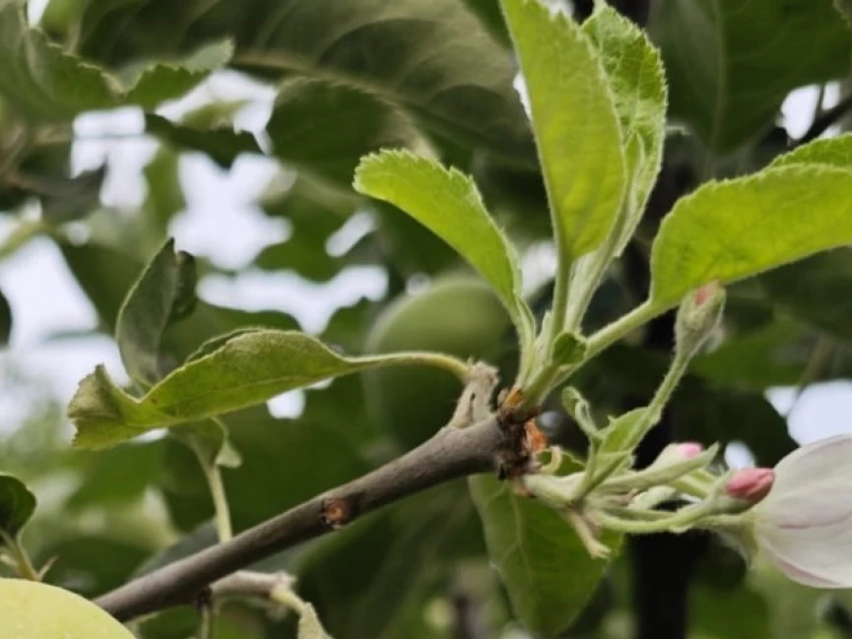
how far the white apple blossom located at (825, 512) from the green leaf located at (825, 208)
[a] 8.3 cm
[b] 4.2 cm
[c] 2.2 cm
[d] 1.1 cm
Answer: [b] 4.2 cm
Estimate the brown twig located at (320, 515)'s real width, not how big it looks in the image.
Answer: 0.5 cm
